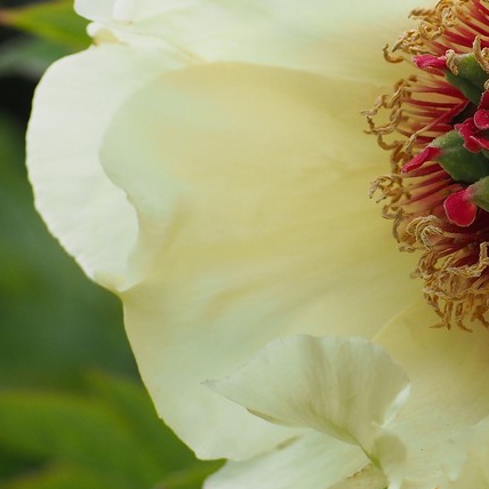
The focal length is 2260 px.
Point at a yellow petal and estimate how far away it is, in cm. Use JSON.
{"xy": [249, 233], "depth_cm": 30.2}
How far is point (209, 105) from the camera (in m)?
0.301
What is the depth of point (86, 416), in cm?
35.8
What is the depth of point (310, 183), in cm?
30.5
